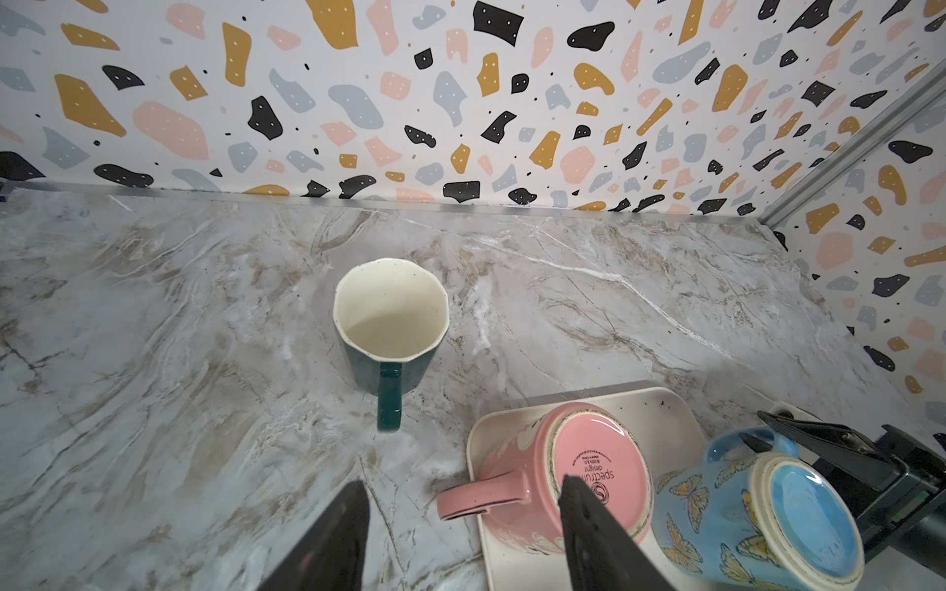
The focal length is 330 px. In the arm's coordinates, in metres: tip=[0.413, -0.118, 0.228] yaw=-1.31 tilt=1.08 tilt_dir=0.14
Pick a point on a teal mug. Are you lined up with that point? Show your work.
Teal mug: pixel (392, 300)
Going straight down, the gripper lands at: (403, 536)
Gap right in the image ≈ -0.031 m
Gap up in the image ≈ 0.157 m
Image right, in the arm's axes = (cos(yaw), sin(yaw)) = (cos(-1.31), sin(-1.31)) = (0.258, -0.966)
Image up, in the arm's axes = (-sin(yaw), cos(yaw)) = (0.966, 0.258)
Move = gap right × image right + gap up × image up = -0.031 × (0.258, -0.966) + 0.157 × (0.966, 0.258) = (0.144, 0.070) m
New position = tip + move = (0.413, -0.118) + (0.144, 0.070) = (0.557, -0.048) m
Length of the move = √(0.144² + 0.070²) = 0.160 m
Lined up (within 0.02 m)? 0.160 ≥ 0.02, so no
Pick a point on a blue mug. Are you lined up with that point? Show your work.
Blue mug: pixel (754, 522)
Going straight down, the gripper lands at: (403, 536)
Gap right in the image ≈ 0.231 m
Gap up in the image ≈ 0.005 m
Image right, in the arm's axes = (cos(yaw), sin(yaw)) = (cos(-1.31), sin(-1.31)) = (0.258, -0.966)
Image up, in the arm's axes = (-sin(yaw), cos(yaw)) = (0.966, 0.258)
Move = gap right × image right + gap up × image up = 0.231 × (0.258, -0.966) + 0.005 × (0.966, 0.258) = (0.064, -0.222) m
New position = tip + move = (0.413, -0.118) + (0.064, -0.222) = (0.477, -0.340) m
Length of the move = √(0.064² + (-0.222)²) = 0.231 m
Lined up (within 0.02 m)? 0.231 ≥ 0.02, so no
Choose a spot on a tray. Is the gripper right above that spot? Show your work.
Tray: pixel (652, 411)
Going straight down, the gripper lands at: (403, 536)
Gap right in the image ≈ 0.270 m
Gap up in the image ≈ 0.112 m
Image right, in the arm's axes = (cos(yaw), sin(yaw)) = (cos(-1.31), sin(-1.31)) = (0.258, -0.966)
Image up, in the arm's axes = (-sin(yaw), cos(yaw)) = (0.966, 0.258)
Move = gap right × image right + gap up × image up = 0.270 × (0.258, -0.966) + 0.112 × (0.966, 0.258) = (0.178, -0.232) m
New position = tip + move = (0.413, -0.118) + (0.178, -0.232) = (0.591, -0.350) m
Length of the move = √(0.178² + (-0.232)²) = 0.292 m
Lined up (within 0.02 m)? 0.292 ≥ 0.02, so no
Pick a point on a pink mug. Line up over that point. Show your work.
Pink mug: pixel (576, 442)
Going straight down, the gripper lands at: (403, 536)
Gap right in the image ≈ 0.099 m
Gap up in the image ≈ 0.045 m
Image right, in the arm's axes = (cos(yaw), sin(yaw)) = (cos(-1.31), sin(-1.31)) = (0.258, -0.966)
Image up, in the arm's axes = (-sin(yaw), cos(yaw)) = (0.966, 0.258)
Move = gap right × image right + gap up × image up = 0.099 × (0.258, -0.966) + 0.045 × (0.966, 0.258) = (0.069, -0.084) m
New position = tip + move = (0.413, -0.118) + (0.069, -0.084) = (0.482, -0.202) m
Length of the move = √(0.069² + (-0.084)²) = 0.109 m
Lined up already (within 0.02 m)? 0.109 ≥ 0.02, so no
